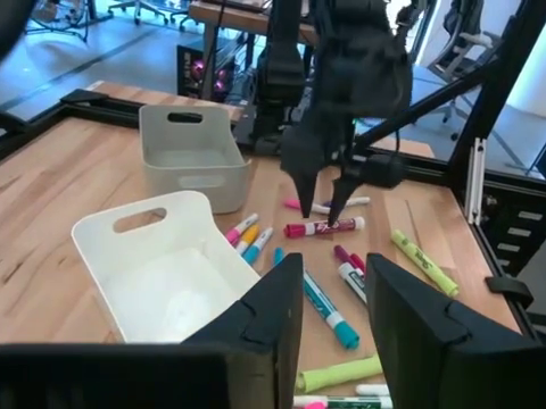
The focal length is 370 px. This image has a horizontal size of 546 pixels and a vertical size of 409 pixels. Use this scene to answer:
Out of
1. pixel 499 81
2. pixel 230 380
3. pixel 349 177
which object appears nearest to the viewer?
pixel 230 380

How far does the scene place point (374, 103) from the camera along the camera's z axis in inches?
13.47

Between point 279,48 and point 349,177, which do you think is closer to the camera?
point 349,177

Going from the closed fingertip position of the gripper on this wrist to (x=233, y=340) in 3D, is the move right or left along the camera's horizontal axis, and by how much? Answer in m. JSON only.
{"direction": "left", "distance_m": 0.025}

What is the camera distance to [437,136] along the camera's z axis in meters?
2.899

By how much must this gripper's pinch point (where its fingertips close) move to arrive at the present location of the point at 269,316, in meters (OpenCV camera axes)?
(-0.020, 0.000, -0.040)

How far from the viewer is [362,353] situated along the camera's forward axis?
0.375 meters

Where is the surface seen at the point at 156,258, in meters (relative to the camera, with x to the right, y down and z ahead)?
(-0.135, 0.064, 0.443)

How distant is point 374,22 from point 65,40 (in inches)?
162.74

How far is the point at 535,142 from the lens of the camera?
309.2 centimetres

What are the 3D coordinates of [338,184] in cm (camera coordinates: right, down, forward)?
(7.6, -2.3, 42.1)

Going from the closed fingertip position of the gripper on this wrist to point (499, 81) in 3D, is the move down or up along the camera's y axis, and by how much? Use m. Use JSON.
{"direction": "up", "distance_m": 0.217}

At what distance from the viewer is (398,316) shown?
0.252 ft

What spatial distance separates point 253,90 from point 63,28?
4.036 metres

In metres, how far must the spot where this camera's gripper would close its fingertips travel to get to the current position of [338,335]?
0.303

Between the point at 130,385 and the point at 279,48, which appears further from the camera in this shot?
the point at 279,48

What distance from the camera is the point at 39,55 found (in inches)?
128.70

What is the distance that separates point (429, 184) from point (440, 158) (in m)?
0.081

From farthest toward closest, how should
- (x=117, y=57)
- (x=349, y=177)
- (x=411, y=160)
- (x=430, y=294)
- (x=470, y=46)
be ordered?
1. (x=117, y=57)
2. (x=470, y=46)
3. (x=411, y=160)
4. (x=349, y=177)
5. (x=430, y=294)

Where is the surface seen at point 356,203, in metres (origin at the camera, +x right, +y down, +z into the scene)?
(0.137, -0.001, 0.592)

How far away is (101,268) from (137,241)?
0.044 metres

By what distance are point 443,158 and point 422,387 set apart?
2.412 ft

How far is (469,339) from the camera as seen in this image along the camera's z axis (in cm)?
5.7

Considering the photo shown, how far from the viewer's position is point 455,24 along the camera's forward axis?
2786 mm

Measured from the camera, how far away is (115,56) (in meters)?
3.506

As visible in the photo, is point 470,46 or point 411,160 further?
point 470,46

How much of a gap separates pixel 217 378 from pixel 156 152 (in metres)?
0.623
